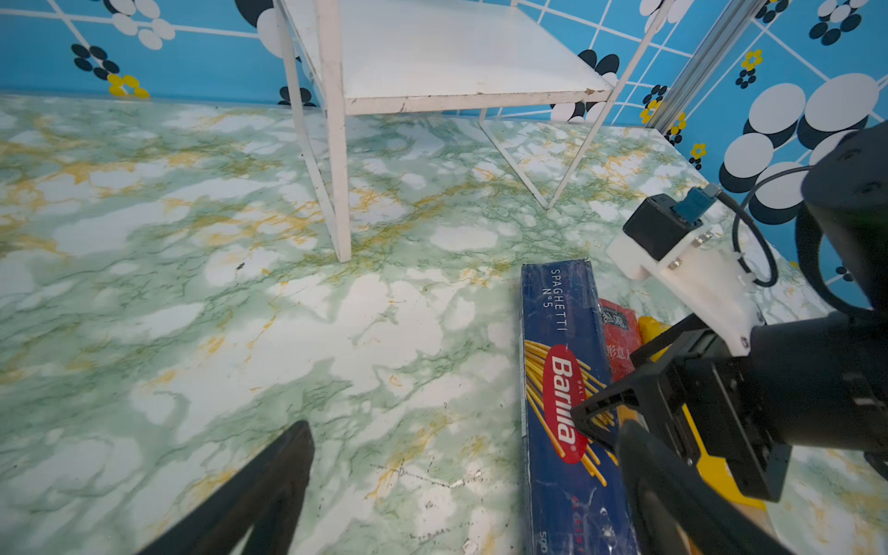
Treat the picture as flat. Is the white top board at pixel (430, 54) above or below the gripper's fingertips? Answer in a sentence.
In the picture, the white top board at pixel (430, 54) is above the gripper's fingertips.

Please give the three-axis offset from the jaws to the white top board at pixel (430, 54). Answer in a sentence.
Measured from the fingertips in the gripper frame, the white top board at pixel (430, 54) lies 2.6 cm to the left, 11.4 cm up and 25.1 cm forward.

